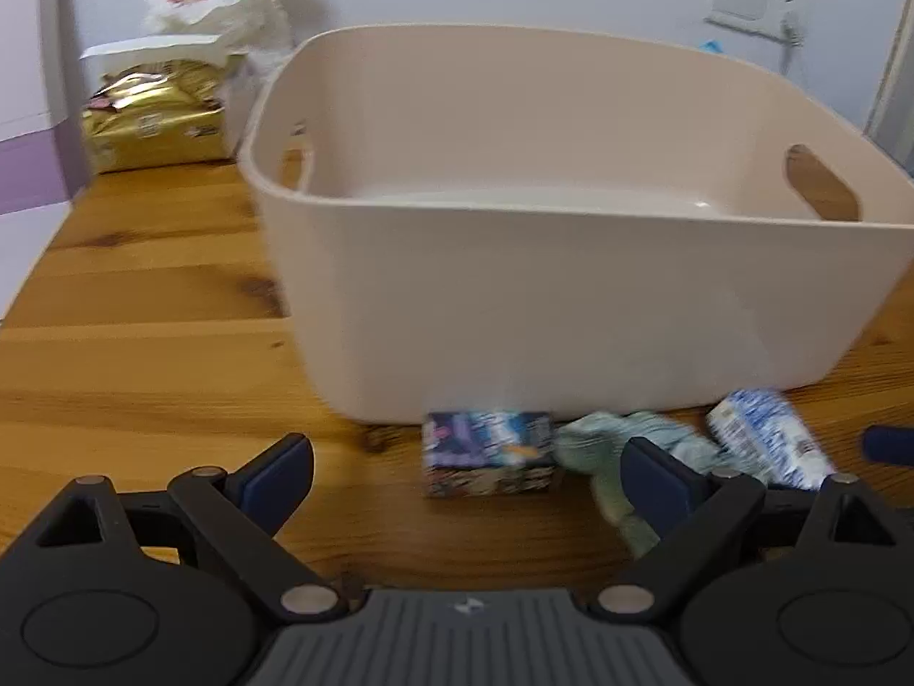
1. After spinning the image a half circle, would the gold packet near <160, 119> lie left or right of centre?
right
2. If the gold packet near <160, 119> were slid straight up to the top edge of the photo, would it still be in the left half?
yes
